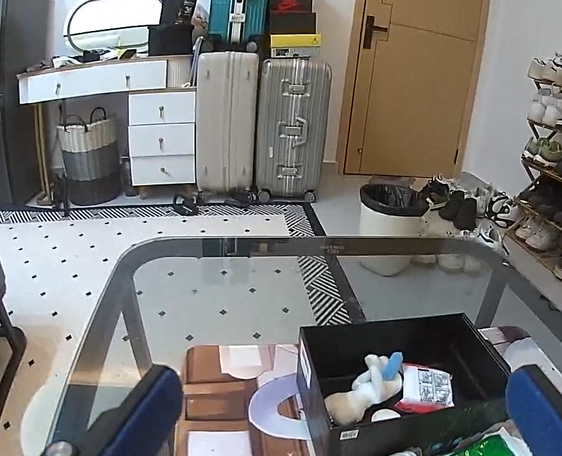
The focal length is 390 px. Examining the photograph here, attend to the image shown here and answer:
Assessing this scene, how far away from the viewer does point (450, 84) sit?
91.15 inches

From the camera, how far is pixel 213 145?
1888 millimetres

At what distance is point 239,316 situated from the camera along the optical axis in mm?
485

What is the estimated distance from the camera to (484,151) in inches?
91.28

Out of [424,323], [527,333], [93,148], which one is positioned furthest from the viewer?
[93,148]

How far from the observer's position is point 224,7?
1638 millimetres

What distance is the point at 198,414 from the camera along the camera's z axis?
332mm

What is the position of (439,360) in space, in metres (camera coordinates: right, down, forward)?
(0.169, 0.144, 0.380)

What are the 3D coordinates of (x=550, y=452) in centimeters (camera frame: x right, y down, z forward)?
(6.2, 5.3, 6.4)

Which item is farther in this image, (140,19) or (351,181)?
(351,181)

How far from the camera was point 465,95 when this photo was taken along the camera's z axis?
235.7 cm

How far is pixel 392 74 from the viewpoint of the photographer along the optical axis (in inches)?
89.32

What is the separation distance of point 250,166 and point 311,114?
40.4 cm

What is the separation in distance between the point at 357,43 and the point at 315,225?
121.6 cm

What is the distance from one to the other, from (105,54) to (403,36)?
1.741 meters

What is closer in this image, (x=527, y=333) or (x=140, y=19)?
(x=527, y=333)

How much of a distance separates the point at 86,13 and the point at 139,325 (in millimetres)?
2177

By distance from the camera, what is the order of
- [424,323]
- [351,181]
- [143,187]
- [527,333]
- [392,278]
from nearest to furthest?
1. [424,323]
2. [527,333]
3. [392,278]
4. [143,187]
5. [351,181]

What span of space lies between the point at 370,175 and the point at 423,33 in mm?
1032

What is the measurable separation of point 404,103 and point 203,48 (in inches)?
53.15

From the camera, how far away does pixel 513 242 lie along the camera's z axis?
5.642 ft

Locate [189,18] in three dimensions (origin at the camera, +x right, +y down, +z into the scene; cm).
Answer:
(-48.4, -103.2, 168.8)
